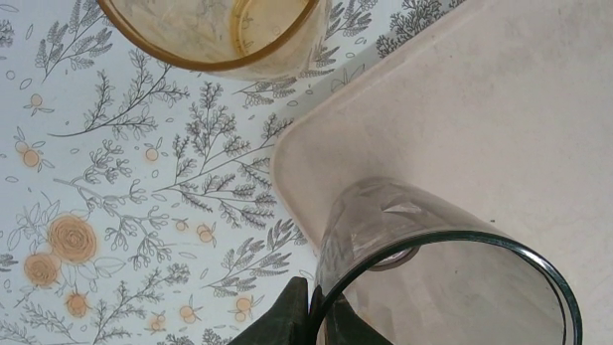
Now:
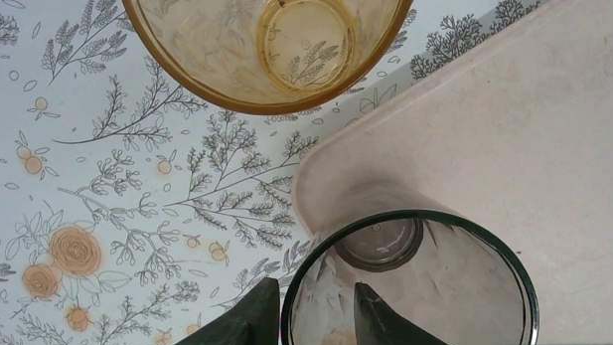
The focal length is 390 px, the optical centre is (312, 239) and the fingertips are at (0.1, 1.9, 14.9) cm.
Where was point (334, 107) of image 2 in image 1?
[307, 89]
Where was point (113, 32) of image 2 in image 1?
[100, 29]
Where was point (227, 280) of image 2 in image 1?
[215, 261]
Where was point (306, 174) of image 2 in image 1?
[283, 153]
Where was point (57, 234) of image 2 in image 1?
[54, 223]
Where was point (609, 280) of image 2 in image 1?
[583, 245]
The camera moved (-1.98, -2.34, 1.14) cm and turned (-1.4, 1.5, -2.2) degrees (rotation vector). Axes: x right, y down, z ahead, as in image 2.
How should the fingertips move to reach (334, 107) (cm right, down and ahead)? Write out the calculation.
In image 1: (307, 89)
Lens distortion: small
With the camera's turn undone = (307, 89) rotated by (1.4, -1.5, 2.2) degrees = (303, 78)
Shift in x = 303 − 334 = -31 px
Pixels from centre = 303 − 312 = -9 px
Depth = (focal length × move right − pixels from centre × move ahead) / shift = (390 × (-1.98) − (-9) × 1.14) / (-31) = (-772.2 − (-10.26)) / (-31) = -761.94 / (-31) = 24.6 cm
Right of the camera = (x − centre x) × depth / focal length = (334 − 312) × 24.6 / 390 = 1.4 cm
Down from the camera = (y − centre y) × depth / focal length = (107 − 239) × 24.6 / 390 = -8.3 cm
From the fingertips = (right, down, depth) − fingertips = (1.4, -8.3, 24.6) − (0.1, 1.9, 14.9) = (1.3, -10.2, 9.7) cm
Would the fingertips close on that exact spot? no
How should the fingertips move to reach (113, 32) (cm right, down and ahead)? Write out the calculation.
In image 1: (100, 29)
Lens distortion: small
With the camera's turn undone = (100, 29) rotated by (1.4, -1.5, 2.2) degrees = (92, 5)
Shift in y = 5 − 32 = -27 px
Pixels from centre = 5 − 239 = -234 px
Depth = (focal length × move down − pixels from centre × move ahead) / shift = (390 × (-2.34) − (-234) × 1.14) / (-27) = (-912.6 − (-266.76)) / (-27) = -645.84 / (-27) = 23.9 cm
Right of the camera ≈ -12.3 cm
Down from the camera ≈ -12.8 cm
From the fingertips = (right, down, depth) − fingertips = (-12.3, -12.8, 23.9) − (0.1, 1.9, 14.9) = (-12.4, -14.7, 9.0) cm
Would the fingertips close on that exact spot? no
